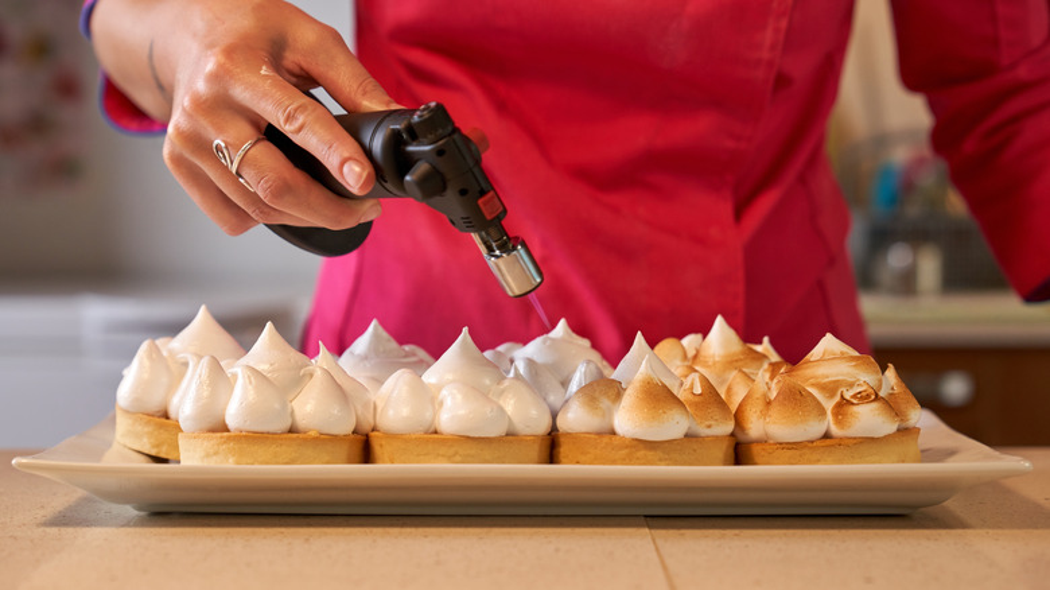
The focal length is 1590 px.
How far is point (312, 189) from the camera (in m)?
0.70
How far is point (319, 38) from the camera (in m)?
0.73
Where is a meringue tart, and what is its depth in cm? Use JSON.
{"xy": [271, 449], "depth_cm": 67.0}
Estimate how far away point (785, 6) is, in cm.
87.0
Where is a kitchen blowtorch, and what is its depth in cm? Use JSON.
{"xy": [419, 178], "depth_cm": 65.1}
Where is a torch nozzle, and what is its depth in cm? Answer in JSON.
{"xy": [509, 260], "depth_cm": 70.0}
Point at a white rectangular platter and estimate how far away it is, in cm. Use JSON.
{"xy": [521, 485], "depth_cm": 64.0}
